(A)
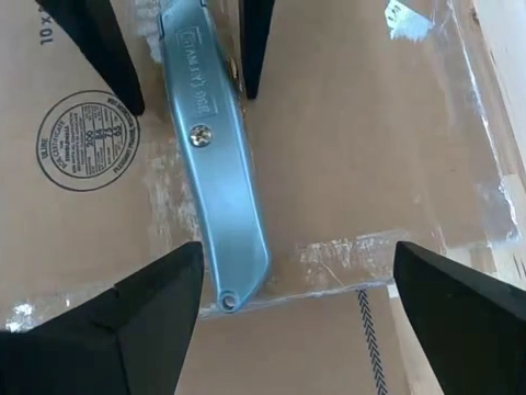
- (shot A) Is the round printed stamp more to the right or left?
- left
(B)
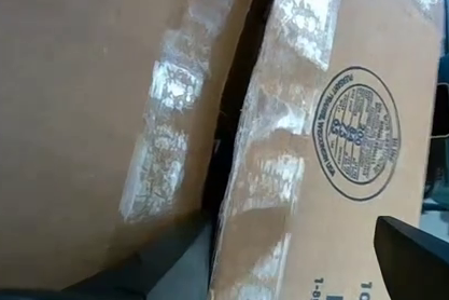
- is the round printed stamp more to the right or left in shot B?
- right
